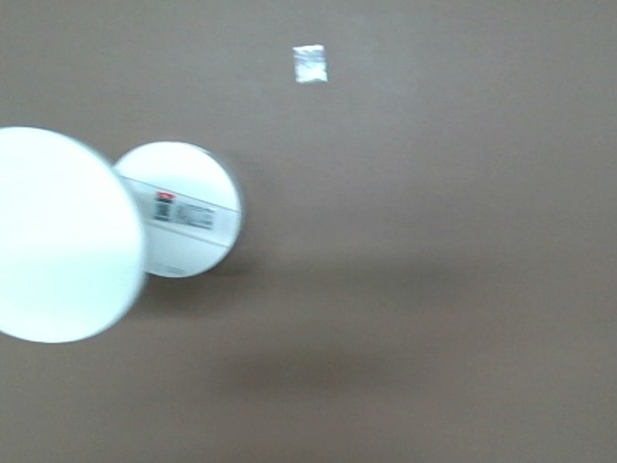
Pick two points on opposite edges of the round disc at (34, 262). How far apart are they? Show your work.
Actual span ≈ 11.5 cm
Edge pixels: (34, 129), (34, 340)
Span in the image = 340 − 129 = 211 px
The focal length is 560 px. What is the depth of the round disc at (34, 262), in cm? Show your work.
Distance = focal length × actual span ÷ span in the image = 560 × 11.5 ÷ 211 = 30.5 cm
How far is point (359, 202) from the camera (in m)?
0.52
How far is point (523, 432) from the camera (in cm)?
58.7
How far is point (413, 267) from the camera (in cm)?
53.6
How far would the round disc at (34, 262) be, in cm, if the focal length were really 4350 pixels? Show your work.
Distance = focal length × actual span ÷ span in the image = 4350 × 11.5 ÷ 211 = 237.1 cm
